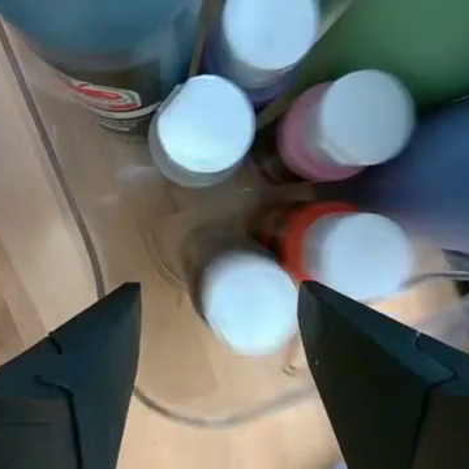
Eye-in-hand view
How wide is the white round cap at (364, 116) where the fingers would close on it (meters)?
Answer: 0.029m.
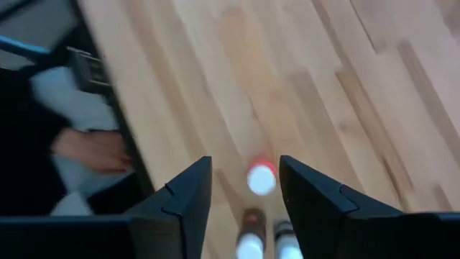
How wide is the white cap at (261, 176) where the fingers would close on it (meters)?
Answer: 0.028m.
